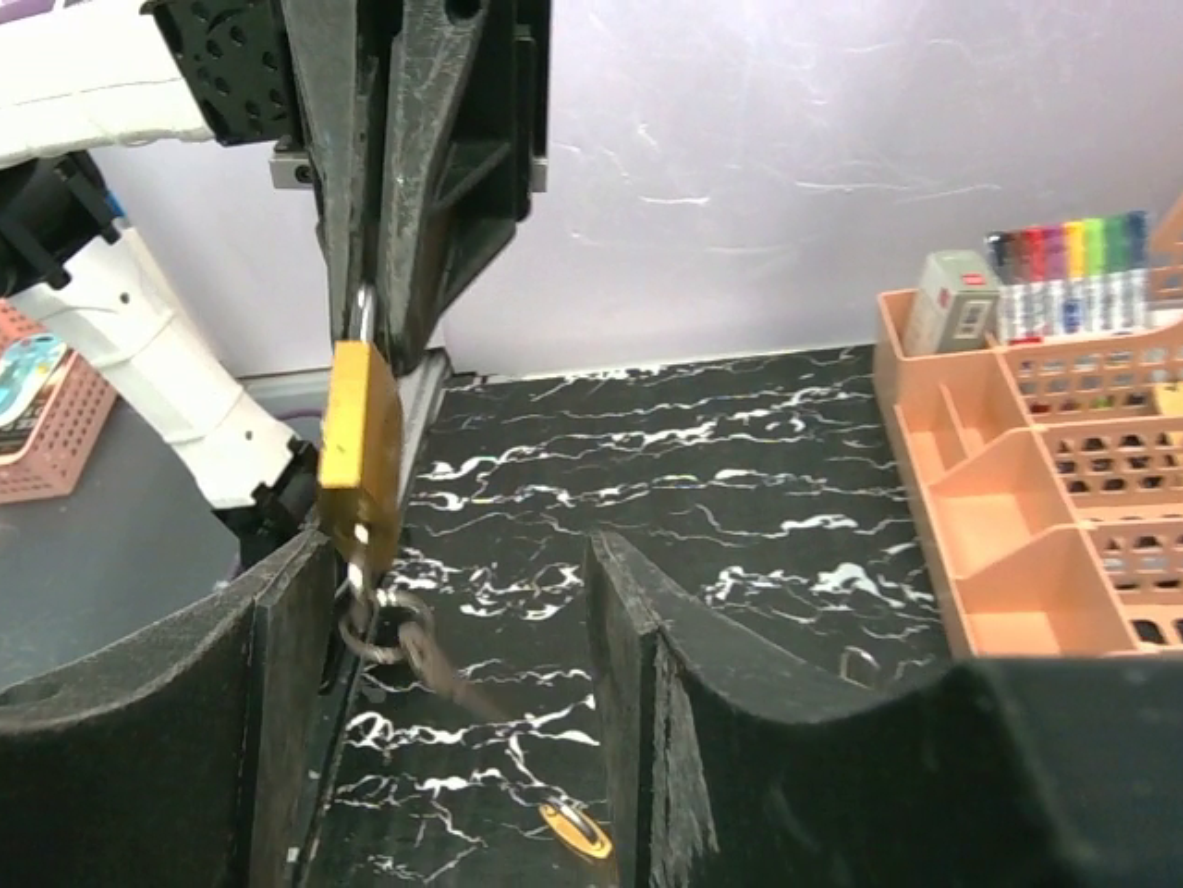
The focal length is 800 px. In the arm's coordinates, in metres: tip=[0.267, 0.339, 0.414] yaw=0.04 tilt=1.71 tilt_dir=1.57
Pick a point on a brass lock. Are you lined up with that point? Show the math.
Brass lock: at (363, 420)
Going straight down, the gripper lands: below the picture
Error right in the picture ≈ -0.011 m
Error up in the picture ≈ 0.010 m
Picture right, in the arm's axes = (cos(yaw), sin(yaw)) = (cos(0.04), sin(0.04)) = (0.999, 0.040)
Picture up, in the arm's axes = (-sin(yaw), cos(yaw)) = (-0.040, 0.999)
Move = error right × picture right + error up × picture up = -0.011 × (0.999, 0.040) + 0.010 × (-0.040, 0.999) = (-0.011, 0.010) m
New position = tip + move = (0.267, 0.339) + (-0.011, 0.010) = (0.256, 0.349) m
Length of the move = √((-0.011)² + 0.010²) = 0.015 m
Lined up (within 0.02 m)? 0.015 < 0.02, so yes
